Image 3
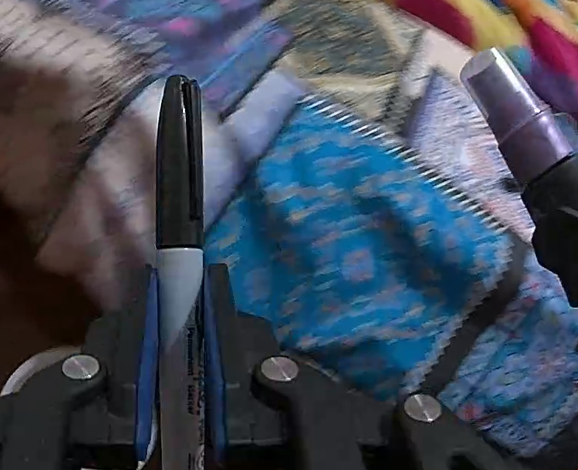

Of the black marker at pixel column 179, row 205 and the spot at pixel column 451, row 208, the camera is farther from the spot at pixel column 451, row 208.
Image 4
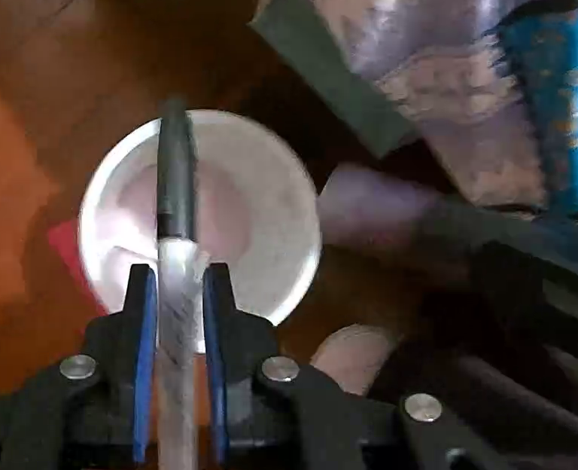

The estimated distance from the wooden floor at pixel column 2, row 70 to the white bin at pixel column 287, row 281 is 41.3cm.
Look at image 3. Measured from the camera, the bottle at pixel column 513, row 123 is 13.4cm away.
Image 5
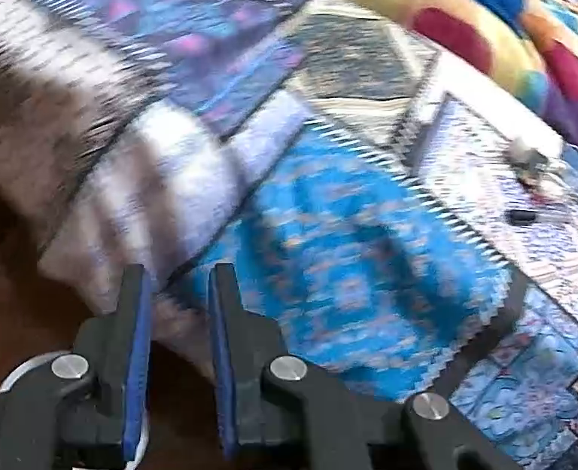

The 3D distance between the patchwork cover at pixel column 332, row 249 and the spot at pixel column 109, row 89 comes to 22.3cm.
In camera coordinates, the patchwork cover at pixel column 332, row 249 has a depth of 39.1cm.
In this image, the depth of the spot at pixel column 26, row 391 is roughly 6.8cm.
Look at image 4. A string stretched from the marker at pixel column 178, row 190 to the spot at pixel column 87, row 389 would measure 6.3cm.
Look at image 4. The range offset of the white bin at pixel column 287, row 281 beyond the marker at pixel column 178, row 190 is 26.4cm.
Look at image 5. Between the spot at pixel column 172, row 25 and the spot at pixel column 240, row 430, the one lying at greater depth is the spot at pixel column 172, row 25.
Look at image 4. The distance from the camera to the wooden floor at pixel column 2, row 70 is 44.6cm.
